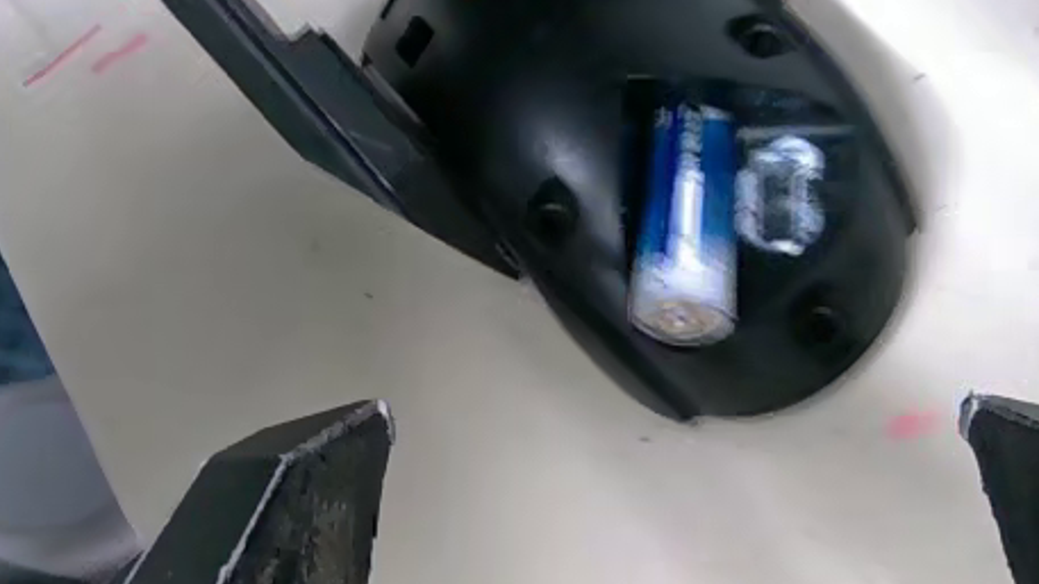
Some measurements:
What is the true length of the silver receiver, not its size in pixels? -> 1.8 cm
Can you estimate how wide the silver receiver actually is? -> 1.2 cm
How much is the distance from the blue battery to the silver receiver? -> 1.6 cm
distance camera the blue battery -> 13.3 cm
